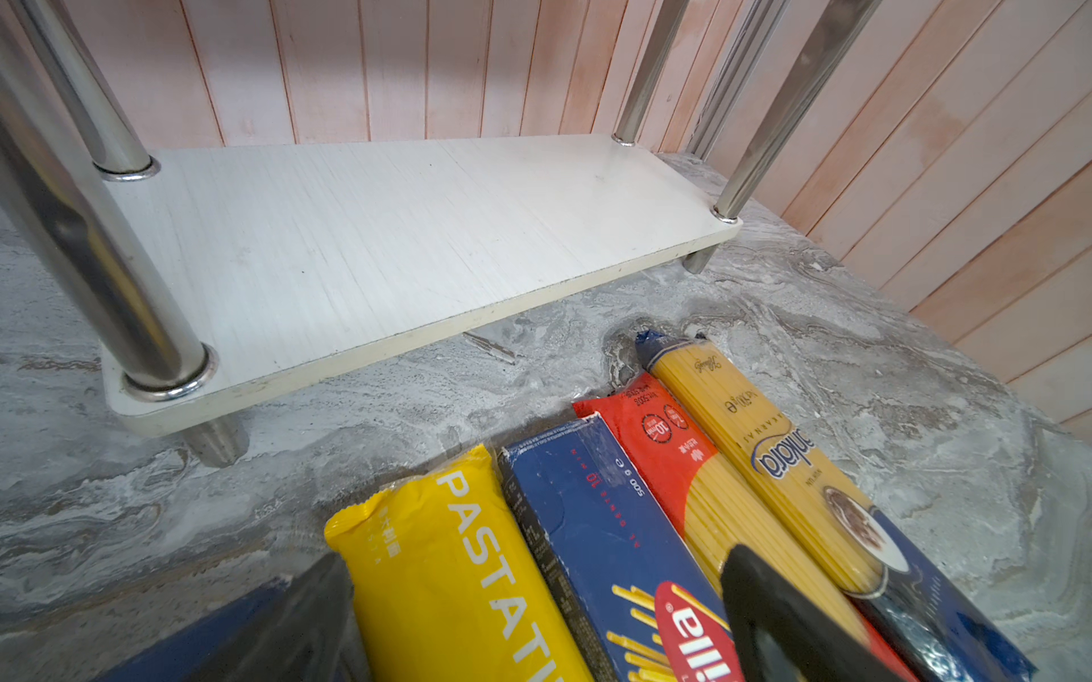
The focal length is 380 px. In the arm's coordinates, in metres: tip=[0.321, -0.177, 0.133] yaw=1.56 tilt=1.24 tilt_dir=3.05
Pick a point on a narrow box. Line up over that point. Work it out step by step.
Narrow box: at (596, 532)
Going straight down, the gripper lands at: (486, 641)
Gap right in the image ≈ 0.051 m
Gap up in the image ≈ 0.041 m
Image right, in the arm's axes = (cos(yaw), sin(yaw)) = (cos(1.56), sin(1.56)) = (0.011, 1.000)
Image up, in the arm's axes = (-sin(yaw), cos(yaw)) = (-1.000, 0.011)
Move = gap right × image right + gap up × image up = 0.051 × (0.011, 1.000) + 0.041 × (-1.000, 0.011) = (-0.040, 0.051) m
New position = tip + move = (0.321, -0.177) + (-0.040, 0.051) = (0.281, -0.126) m
Length of the move = √((-0.040)² + 0.051²) = 0.065 m
Lined up already (within 0.02 m)? 0.065 ≥ 0.02, so no
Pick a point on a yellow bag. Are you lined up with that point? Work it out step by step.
Yellow bag: at (467, 578)
Going straight down, the gripper lands at: (486, 641)
Gap right in the image ≈ -0.010 m
Gap up in the image ≈ 0.021 m
Image right, in the arm's axes = (cos(yaw), sin(yaw)) = (cos(1.56), sin(1.56)) = (0.011, 1.000)
Image up, in the arm's axes = (-sin(yaw), cos(yaw)) = (-1.000, 0.011)
Move = gap right × image right + gap up × image up = -0.010 × (0.011, 1.000) + 0.021 × (-1.000, 0.011) = (-0.021, -0.010) m
New position = tip + move = (0.321, -0.177) + (-0.021, -0.010) = (0.300, -0.187) m
Length of the move = √((-0.021)² + (-0.010)²) = 0.023 m
Lined up (within 0.02 m)? 0.023 ≥ 0.02, so no
